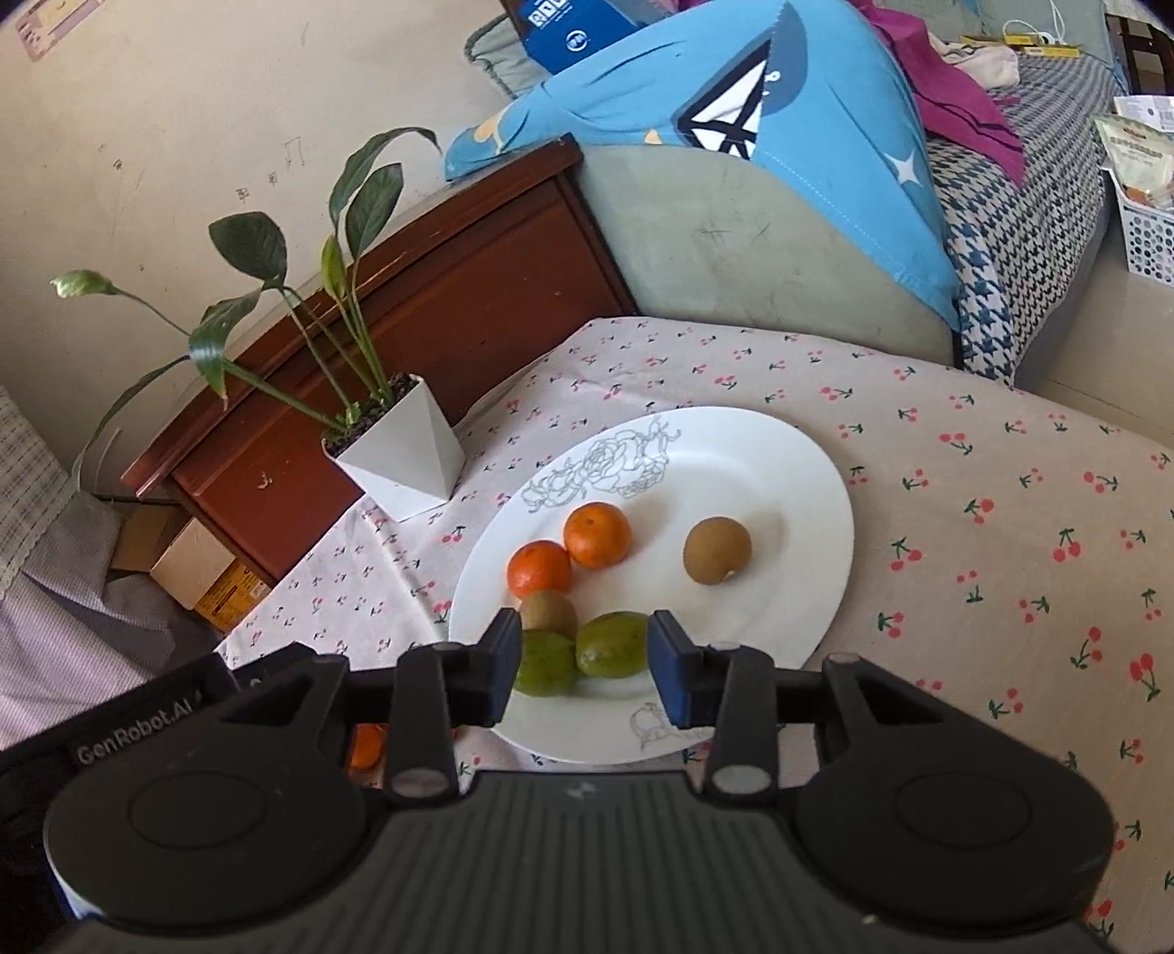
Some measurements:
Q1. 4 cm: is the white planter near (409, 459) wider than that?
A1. yes

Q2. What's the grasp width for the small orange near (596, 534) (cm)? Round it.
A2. 3 cm

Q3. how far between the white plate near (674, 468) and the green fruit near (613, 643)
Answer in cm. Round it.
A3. 12 cm

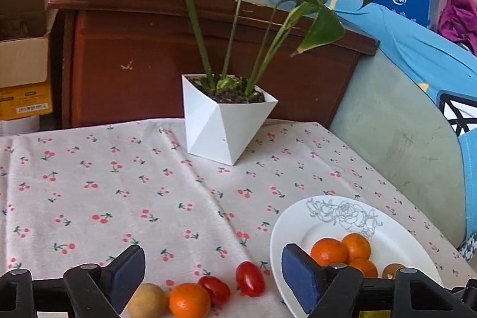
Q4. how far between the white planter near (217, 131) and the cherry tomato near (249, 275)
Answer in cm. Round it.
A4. 17 cm

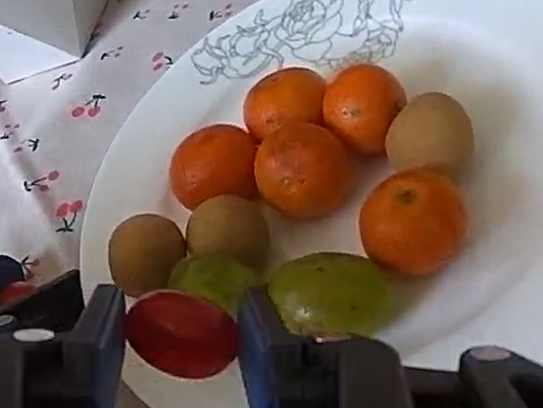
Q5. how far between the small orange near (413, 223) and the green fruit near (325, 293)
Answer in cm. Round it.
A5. 3 cm

